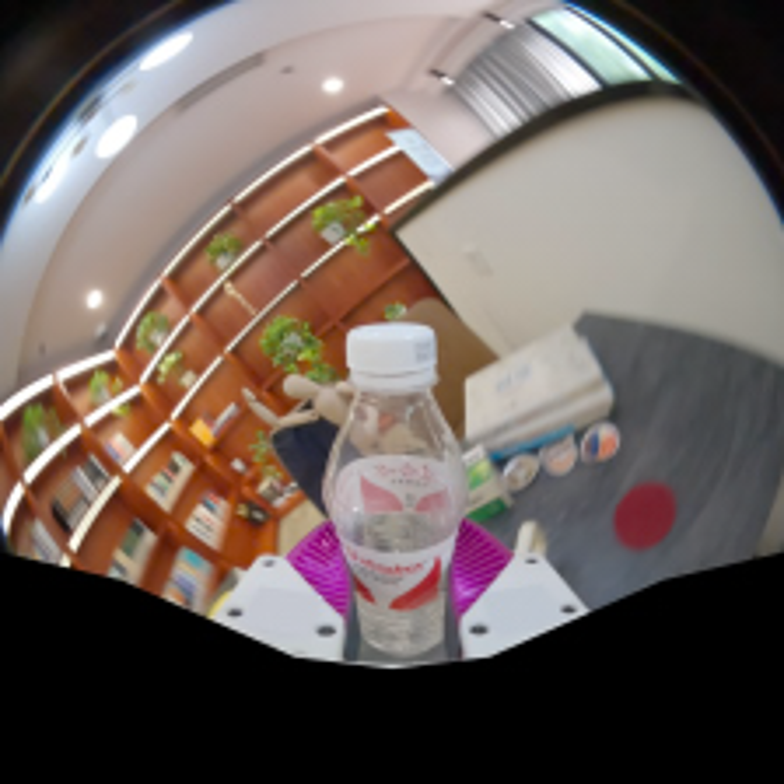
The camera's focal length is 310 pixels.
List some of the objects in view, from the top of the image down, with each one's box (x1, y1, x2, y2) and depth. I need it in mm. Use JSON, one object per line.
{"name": "wooden bookshelf", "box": [0, 108, 441, 595], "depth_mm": 2114}
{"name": "green potted plant", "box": [312, 196, 374, 256], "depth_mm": 1984}
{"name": "green potted plant", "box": [206, 234, 242, 273], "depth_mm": 1884}
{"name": "green potted plant", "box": [385, 301, 406, 322], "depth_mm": 2262}
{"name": "green potted plant", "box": [136, 312, 172, 354], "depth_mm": 1863}
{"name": "green potted plant", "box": [259, 315, 336, 382], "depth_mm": 2215}
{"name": "green potted plant", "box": [158, 350, 196, 388], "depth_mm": 2078}
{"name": "small round container", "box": [581, 424, 620, 462], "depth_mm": 355}
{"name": "small round container", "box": [539, 434, 578, 476], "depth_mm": 395}
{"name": "green and white box", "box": [462, 444, 514, 522], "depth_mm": 382}
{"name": "small round container", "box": [504, 455, 539, 494], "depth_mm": 434}
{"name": "book", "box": [161, 550, 214, 612], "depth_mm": 1345}

